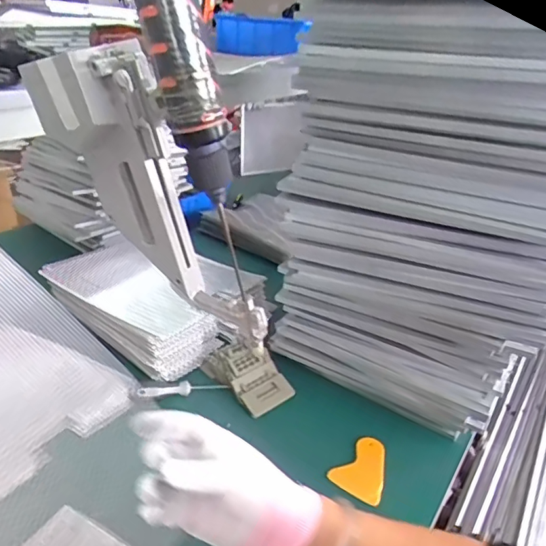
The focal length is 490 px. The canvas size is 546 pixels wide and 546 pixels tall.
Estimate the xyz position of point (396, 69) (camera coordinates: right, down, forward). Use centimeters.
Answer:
(12.9, -21.2, 50.7)

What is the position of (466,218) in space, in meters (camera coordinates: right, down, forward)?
(0.218, -0.061, 0.547)

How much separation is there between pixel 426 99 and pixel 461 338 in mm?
302

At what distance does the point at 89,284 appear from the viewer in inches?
34.49

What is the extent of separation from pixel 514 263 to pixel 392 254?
136 mm

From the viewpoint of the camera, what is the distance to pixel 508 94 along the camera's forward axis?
467mm

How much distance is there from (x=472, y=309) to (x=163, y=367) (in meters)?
0.463

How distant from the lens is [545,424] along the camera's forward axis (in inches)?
36.65

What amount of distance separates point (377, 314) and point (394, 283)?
75mm

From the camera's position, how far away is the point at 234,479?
0.377 metres

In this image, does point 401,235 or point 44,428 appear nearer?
point 401,235

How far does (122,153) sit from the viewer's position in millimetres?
335

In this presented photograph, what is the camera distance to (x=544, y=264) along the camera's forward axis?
1.796ft

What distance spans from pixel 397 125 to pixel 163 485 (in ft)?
1.393

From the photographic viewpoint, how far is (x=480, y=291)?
1.936ft

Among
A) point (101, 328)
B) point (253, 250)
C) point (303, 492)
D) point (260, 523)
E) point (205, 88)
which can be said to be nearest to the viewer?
point (205, 88)

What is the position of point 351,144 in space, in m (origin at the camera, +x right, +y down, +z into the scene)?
(0.093, -0.152, 0.577)

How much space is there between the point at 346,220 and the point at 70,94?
0.392m

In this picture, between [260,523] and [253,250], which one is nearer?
[260,523]

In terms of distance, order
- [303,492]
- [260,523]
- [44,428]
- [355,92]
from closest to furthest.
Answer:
[260,523]
[303,492]
[355,92]
[44,428]

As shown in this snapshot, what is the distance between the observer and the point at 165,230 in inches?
13.89

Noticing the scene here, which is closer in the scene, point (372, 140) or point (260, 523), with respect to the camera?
point (260, 523)

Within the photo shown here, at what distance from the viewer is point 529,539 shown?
849mm
